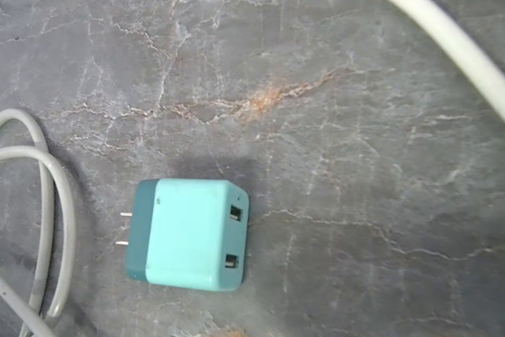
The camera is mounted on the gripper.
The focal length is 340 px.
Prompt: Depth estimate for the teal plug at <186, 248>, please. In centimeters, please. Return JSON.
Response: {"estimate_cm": 13.3}

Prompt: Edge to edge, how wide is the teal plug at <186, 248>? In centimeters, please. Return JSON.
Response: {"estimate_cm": 4.9}

